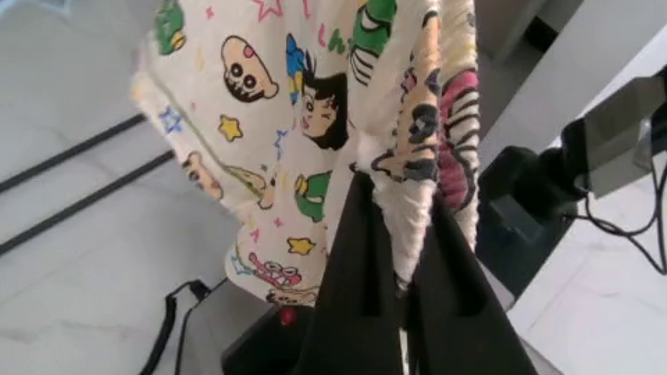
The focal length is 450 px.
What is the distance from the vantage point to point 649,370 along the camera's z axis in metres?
1.133

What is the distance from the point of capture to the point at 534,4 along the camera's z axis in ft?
4.615

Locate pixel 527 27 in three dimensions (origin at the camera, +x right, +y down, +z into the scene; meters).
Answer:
(0.643, -0.532, 1.467)

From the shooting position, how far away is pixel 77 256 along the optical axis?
101.5 cm

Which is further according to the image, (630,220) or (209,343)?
(630,220)

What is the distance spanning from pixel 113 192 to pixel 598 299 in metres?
1.279

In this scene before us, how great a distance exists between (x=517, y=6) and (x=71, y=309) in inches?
58.89

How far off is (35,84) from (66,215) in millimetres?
420

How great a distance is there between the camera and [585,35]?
2.676 feet

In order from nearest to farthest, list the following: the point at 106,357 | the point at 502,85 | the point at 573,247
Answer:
the point at 106,357 → the point at 573,247 → the point at 502,85

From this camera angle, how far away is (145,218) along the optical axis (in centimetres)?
108.1

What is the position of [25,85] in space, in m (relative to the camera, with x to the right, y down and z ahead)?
(-0.812, -0.270, 1.214)

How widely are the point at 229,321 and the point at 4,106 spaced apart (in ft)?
2.954

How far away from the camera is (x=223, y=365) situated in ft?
2.320

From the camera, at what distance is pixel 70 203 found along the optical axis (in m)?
1.071

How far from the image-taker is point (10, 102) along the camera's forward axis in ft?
3.882

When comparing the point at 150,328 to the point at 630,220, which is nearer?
the point at 150,328

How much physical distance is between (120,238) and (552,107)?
1000 mm

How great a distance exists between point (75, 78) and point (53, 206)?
39.2 cm

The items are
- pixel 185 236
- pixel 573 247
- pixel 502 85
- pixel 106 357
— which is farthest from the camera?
pixel 502 85

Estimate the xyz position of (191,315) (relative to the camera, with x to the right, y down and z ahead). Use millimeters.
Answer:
(-230, 209, 741)

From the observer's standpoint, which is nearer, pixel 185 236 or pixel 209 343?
pixel 209 343

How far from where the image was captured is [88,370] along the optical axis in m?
0.908
